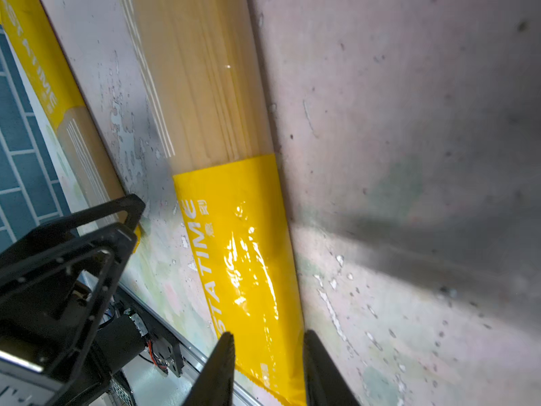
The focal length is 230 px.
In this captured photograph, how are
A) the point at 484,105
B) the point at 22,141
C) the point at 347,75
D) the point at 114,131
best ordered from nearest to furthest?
1. the point at 484,105
2. the point at 347,75
3. the point at 114,131
4. the point at 22,141

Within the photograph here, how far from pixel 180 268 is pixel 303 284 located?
0.149 m

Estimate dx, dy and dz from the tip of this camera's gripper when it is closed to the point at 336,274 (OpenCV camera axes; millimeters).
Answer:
(40, -17, 34)

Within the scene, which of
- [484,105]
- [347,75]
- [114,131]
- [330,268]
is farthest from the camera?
[114,131]

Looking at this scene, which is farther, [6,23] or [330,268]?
[6,23]

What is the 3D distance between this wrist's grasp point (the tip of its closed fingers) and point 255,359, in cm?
6.9

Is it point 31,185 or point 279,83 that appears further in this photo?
point 31,185

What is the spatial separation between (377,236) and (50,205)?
0.640 meters

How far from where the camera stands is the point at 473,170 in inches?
3.23

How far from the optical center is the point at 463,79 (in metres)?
0.077

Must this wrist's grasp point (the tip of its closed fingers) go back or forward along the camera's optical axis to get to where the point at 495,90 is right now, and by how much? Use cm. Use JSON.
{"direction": "back", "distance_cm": 1.8}

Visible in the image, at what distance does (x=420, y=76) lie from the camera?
0.083m

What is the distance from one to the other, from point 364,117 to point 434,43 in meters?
0.029

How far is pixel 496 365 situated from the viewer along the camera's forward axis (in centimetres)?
9.3

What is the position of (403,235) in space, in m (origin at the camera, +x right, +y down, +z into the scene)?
(0.058, 0.014, 0.101)

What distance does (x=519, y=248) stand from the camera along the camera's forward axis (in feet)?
0.263

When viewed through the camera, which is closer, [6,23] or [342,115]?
[342,115]

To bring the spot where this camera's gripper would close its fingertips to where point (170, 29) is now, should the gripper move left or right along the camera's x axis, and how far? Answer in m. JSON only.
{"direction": "left", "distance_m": 0.043}

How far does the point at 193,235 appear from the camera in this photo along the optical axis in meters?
0.139

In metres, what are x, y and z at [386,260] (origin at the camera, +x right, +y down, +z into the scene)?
(0.054, 0.026, 0.108)

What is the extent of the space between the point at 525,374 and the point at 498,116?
93 mm

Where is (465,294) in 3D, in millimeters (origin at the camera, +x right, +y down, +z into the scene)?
(79, 35, 93)

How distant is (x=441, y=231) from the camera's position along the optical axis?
92mm

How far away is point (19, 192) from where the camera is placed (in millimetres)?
440

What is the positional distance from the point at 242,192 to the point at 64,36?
27.8 centimetres

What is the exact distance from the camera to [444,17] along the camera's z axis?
7.6cm

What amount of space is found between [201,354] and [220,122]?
0.881 feet
